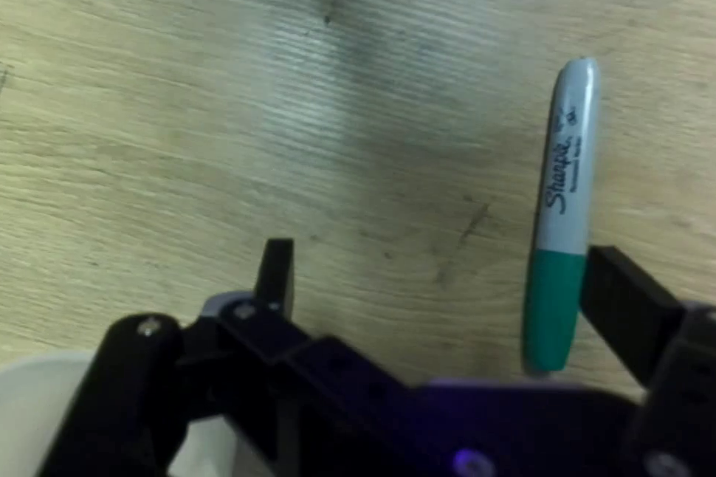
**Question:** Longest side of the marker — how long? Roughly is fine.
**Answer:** ~137 millimetres

